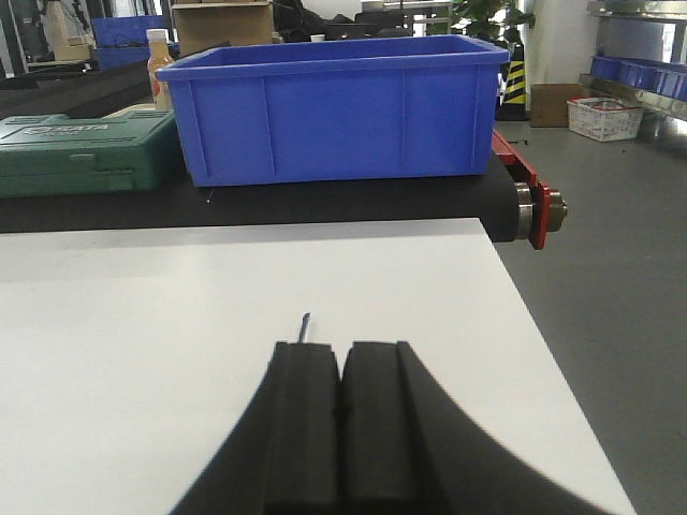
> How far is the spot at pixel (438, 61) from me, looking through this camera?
700 millimetres
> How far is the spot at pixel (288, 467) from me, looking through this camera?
79 millimetres
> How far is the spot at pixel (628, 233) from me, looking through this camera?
2377 millimetres
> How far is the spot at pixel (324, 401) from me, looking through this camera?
94 millimetres
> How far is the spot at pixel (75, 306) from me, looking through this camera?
582 millimetres
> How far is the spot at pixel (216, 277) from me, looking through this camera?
628 millimetres
